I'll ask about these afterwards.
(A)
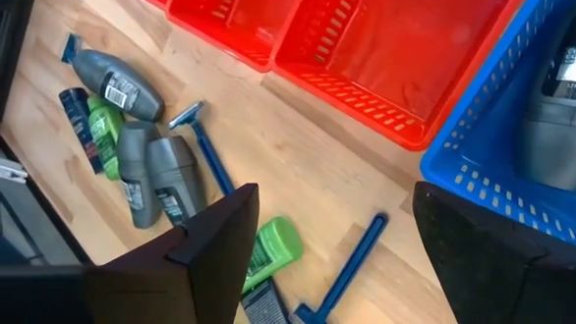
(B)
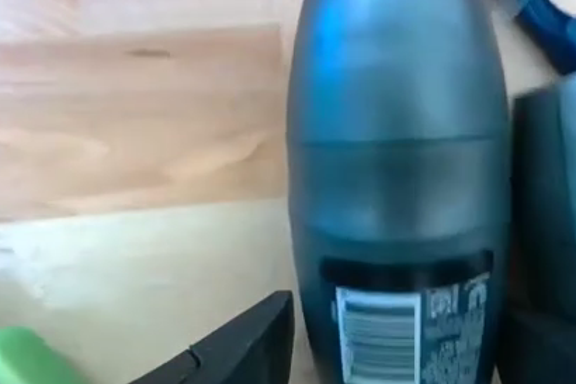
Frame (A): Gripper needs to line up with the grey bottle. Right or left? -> Left
